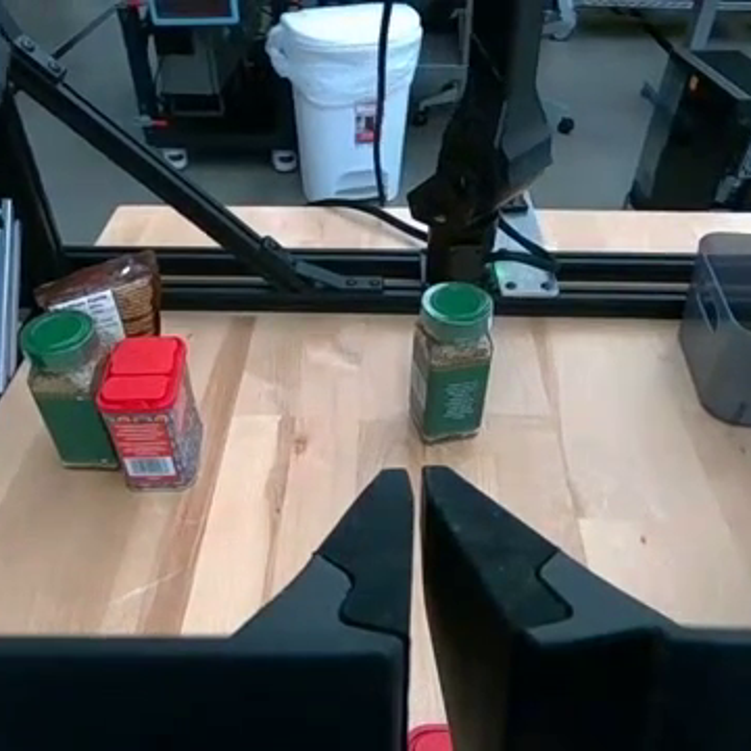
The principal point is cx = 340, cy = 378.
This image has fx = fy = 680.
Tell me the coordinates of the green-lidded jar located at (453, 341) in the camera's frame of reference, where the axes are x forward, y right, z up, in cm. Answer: (41.6, 6.8, 2.3)
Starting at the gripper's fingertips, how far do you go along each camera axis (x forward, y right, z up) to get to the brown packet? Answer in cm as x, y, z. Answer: (32.9, -16.1, 7.6)
